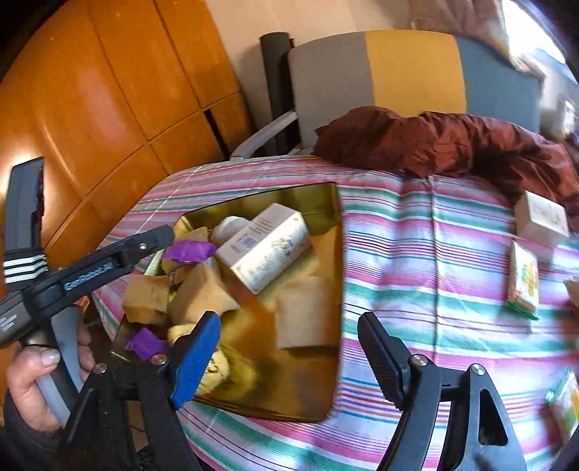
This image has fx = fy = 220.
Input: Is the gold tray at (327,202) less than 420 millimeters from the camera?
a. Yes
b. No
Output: a
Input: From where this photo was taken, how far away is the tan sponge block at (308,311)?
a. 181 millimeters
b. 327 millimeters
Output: a
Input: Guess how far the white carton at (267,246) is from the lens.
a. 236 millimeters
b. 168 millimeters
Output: a
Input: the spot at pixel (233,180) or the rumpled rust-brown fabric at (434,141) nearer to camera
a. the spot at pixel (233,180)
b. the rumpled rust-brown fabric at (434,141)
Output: b
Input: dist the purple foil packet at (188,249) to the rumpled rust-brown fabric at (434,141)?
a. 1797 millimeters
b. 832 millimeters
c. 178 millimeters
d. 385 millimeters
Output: d
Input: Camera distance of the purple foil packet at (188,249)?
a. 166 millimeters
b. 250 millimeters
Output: b
